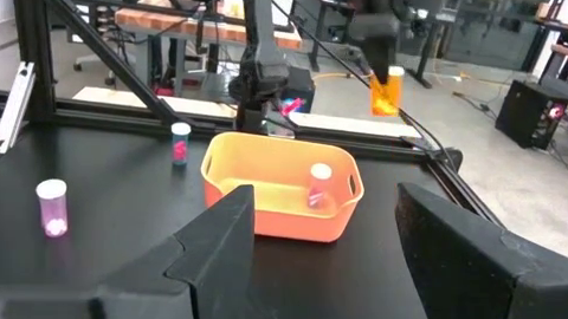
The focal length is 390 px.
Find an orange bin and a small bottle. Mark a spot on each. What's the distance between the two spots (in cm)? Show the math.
Orange bin: at (264, 162), depth ≈ 57.3 cm
Small bottle: at (179, 128), depth ≈ 59.3 cm
Difference across the image ≈ 14.3 cm
Depth difference = 59.3 - 57.3 = 2.0 cm
Distance = √(difference across the image² + depth difference²) = √(14.3² + 2.0²) = 14.4 cm
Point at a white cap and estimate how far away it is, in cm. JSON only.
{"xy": [51, 189], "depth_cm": 40.7}
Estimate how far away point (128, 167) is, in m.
0.573
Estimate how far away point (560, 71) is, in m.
3.385
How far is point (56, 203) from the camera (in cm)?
40.8
